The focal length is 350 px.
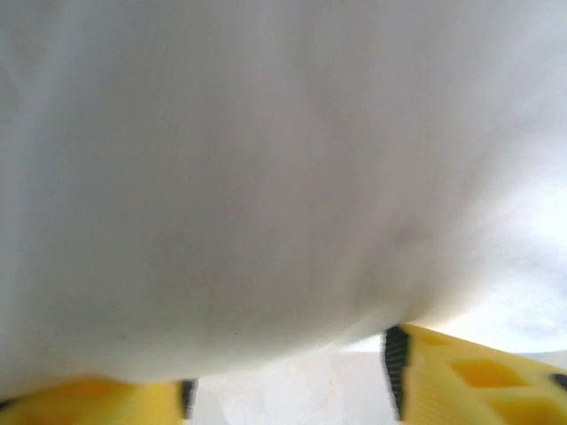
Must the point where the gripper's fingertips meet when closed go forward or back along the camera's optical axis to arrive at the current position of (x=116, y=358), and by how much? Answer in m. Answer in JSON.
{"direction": "back", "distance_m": 0.022}

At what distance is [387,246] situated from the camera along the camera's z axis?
97 mm

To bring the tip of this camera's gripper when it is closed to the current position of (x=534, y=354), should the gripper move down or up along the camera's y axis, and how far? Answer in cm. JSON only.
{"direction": "down", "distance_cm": 2.5}

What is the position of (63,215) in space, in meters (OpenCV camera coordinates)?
(-0.040, 0.001, 0.063)

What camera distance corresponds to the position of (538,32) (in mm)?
73

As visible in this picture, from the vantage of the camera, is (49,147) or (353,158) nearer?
(49,147)

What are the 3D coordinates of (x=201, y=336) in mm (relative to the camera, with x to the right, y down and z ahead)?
(-21, 32, 90)

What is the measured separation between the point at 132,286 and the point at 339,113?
0.057 m

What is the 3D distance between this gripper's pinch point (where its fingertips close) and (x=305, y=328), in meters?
0.011

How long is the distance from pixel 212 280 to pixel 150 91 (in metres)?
0.044

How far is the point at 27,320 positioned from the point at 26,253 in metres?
0.014

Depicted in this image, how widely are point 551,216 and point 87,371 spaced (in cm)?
12.7

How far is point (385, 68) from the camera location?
0.069 metres

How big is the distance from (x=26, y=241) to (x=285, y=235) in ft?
0.170

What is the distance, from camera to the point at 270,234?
8.2 centimetres

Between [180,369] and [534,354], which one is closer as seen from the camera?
[180,369]

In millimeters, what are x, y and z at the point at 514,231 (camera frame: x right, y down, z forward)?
(70, 6, 105)

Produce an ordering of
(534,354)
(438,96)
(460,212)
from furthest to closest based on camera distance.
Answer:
(534,354)
(460,212)
(438,96)

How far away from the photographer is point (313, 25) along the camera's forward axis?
59 mm

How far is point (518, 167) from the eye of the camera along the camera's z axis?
9.4cm

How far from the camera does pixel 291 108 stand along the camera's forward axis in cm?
6.7

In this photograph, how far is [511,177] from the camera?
95mm

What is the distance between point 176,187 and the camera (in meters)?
0.069

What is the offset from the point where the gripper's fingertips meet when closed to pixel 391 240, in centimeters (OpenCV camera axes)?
(2.8, -2.7, 0.3)

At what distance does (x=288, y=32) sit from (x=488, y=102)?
5.3cm

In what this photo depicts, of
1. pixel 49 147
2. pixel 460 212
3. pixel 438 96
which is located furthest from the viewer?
pixel 460 212

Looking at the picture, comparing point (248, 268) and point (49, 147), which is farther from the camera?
point (248, 268)
